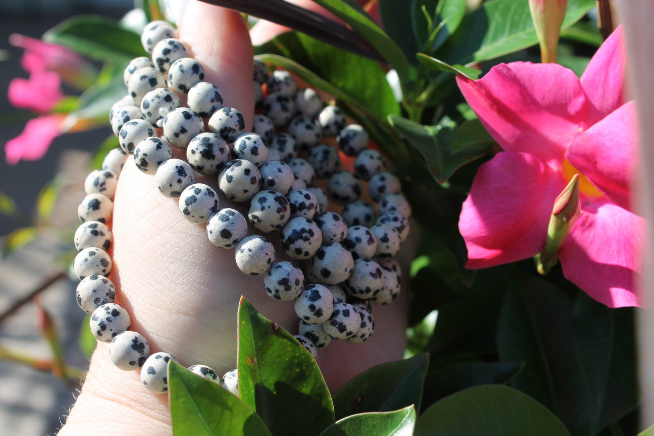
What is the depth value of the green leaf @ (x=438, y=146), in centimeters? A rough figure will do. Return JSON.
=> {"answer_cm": 16}
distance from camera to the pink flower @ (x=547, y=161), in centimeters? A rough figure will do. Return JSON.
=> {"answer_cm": 15}
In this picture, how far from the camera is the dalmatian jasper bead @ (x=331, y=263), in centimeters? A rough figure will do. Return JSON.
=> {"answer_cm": 15}
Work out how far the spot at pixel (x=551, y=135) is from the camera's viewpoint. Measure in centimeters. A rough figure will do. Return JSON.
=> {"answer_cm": 15}
